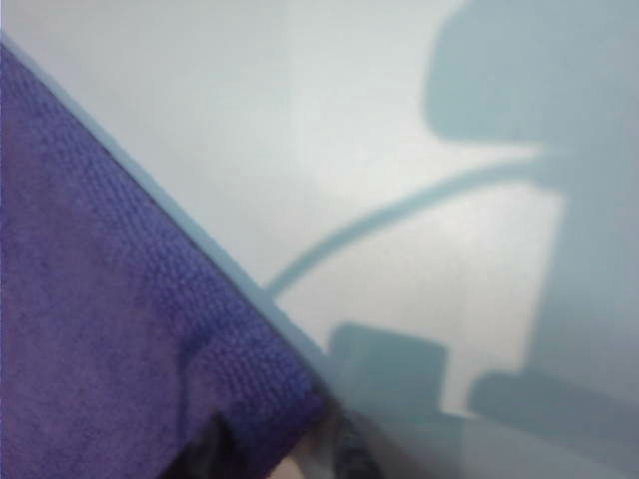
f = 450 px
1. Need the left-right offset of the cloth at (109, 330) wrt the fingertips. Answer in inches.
2 in to the left
